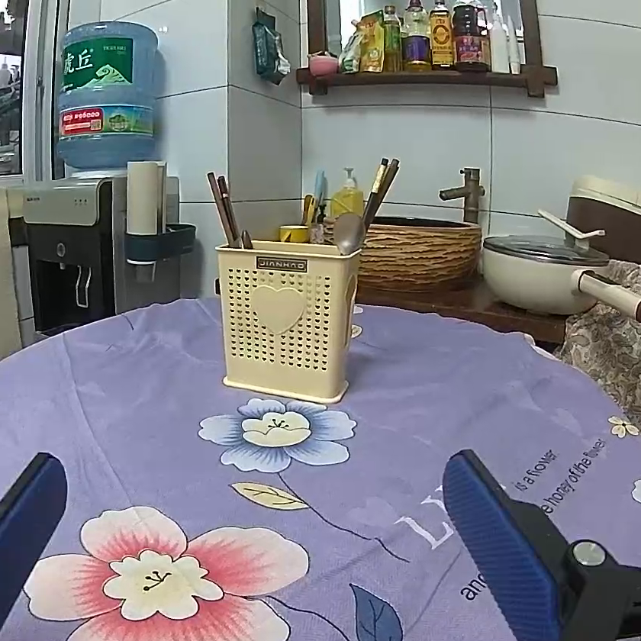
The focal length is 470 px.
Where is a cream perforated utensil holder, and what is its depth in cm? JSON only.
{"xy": [289, 296], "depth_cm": 46.7}
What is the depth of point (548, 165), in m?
1.058
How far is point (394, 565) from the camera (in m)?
0.249
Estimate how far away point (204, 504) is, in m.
0.323
